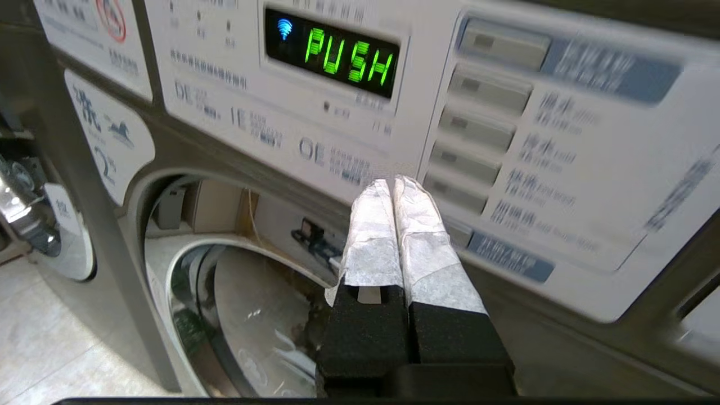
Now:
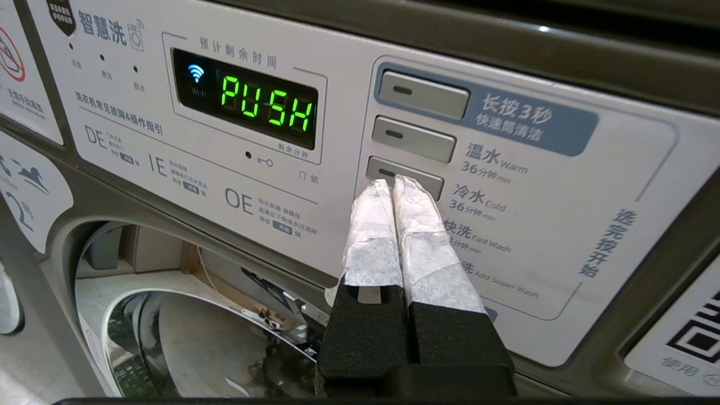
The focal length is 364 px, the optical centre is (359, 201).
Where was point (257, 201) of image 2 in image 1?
[329, 151]
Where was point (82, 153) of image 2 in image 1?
[169, 108]
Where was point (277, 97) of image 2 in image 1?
[359, 50]
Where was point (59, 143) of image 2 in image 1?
[149, 99]
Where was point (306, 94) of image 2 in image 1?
[388, 46]
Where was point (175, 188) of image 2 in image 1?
[252, 140]
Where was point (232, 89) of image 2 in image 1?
[317, 43]
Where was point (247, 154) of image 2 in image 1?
[325, 105]
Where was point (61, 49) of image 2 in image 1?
[161, 10]
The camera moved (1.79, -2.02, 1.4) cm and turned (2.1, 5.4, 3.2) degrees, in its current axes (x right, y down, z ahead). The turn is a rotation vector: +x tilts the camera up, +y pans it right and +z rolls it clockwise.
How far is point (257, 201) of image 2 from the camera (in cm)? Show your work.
In image 1: (329, 151)
Lens distortion: small
With the camera's turn undone = (329, 151) rotated by (-2.1, -5.4, -3.2) degrees = (292, 167)
Shift in x = 292 − 257 = 35 px
Pixels from centre = 292 − 359 = -67 px
Depth = (focal length × move right − pixels from centre × move ahead) ÷ shift = (364 × 1.79 − (-67) × 1.4) ÷ 35 = (651.56 − (-93.8)) ÷ 35 = 745.36 ÷ 35 = 21.3 cm
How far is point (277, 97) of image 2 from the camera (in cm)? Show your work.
In image 1: (359, 50)
Lens distortion: small
With the camera's turn undone = (359, 50) rotated by (-2.1, -5.4, -3.2) degrees = (317, 66)
Shift in x = 317 − 277 = 40 px
Pixels from centre = 317 − 359 = -42 px
Depth = (focal length × move right − pixels from centre × move ahead) ÷ shift = (364 × 1.79 − (-42) × 1.4) ÷ 40 = (651.56 − (-58.8)) ÷ 40 = 710.36 ÷ 40 = 17.8 cm
